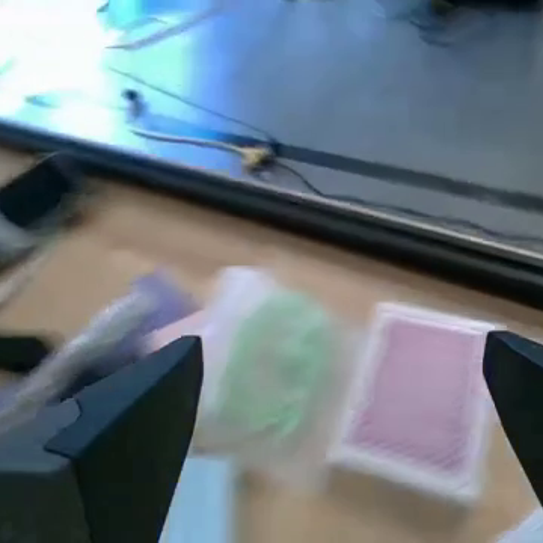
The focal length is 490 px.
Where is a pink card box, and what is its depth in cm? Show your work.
Location: (414, 395)
Edges: (400, 484), (445, 314)
Size in the image = sqrt((445 - 400)**2 + (484 - 314)**2) = 176 px
True size ~ 9.1 cm
Depth = focal length * true size / size in the image = 490 * 9.1 / 176 = 25.3 cm
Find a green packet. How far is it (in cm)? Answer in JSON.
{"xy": [278, 362], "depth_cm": 28.1}
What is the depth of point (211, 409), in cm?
25.5
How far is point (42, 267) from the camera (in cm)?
35.2
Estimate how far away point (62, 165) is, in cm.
39.4
